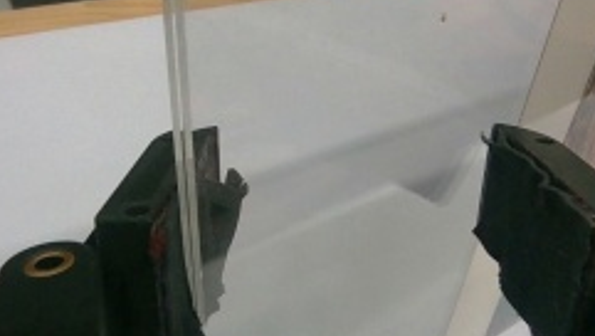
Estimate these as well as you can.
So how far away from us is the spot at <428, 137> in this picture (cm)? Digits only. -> 10.1
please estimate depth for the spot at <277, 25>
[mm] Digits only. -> 76
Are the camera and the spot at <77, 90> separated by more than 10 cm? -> Yes.
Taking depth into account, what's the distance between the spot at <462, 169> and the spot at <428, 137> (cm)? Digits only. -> 2.0
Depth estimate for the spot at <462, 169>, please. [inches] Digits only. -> 4.6
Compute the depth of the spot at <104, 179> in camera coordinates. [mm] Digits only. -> 268
